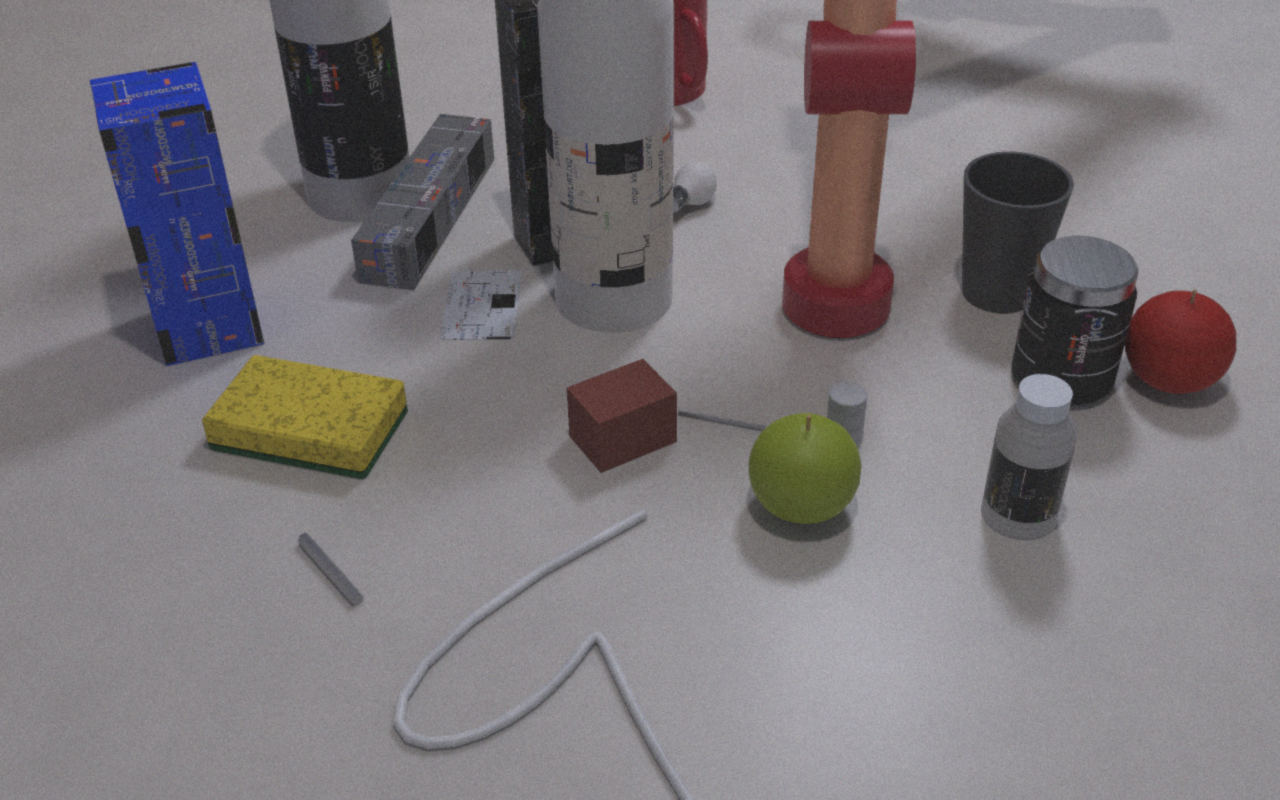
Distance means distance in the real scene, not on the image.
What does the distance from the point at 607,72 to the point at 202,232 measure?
0.294m

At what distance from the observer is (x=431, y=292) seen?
108.1cm

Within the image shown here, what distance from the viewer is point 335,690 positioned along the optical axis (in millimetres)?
792

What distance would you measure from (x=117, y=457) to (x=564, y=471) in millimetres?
295

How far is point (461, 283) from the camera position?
108.8cm

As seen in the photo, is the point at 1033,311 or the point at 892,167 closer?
the point at 1033,311

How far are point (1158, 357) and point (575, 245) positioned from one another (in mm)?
399

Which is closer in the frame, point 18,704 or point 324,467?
point 18,704

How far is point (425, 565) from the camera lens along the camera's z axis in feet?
2.835

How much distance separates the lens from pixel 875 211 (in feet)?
3.249

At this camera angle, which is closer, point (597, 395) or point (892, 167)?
point (597, 395)

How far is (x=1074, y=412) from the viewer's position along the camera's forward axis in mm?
965

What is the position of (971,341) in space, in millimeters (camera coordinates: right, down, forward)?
(238, -42, 1027)

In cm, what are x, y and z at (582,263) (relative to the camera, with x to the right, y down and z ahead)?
(-4.0, -9.6, 100.7)

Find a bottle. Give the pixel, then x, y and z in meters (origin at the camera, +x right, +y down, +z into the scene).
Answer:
(1030, 460), at (0.227, 0.035, 0.833)

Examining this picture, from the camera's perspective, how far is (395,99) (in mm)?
1121

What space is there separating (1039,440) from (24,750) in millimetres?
586

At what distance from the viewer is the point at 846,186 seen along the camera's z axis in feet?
3.169
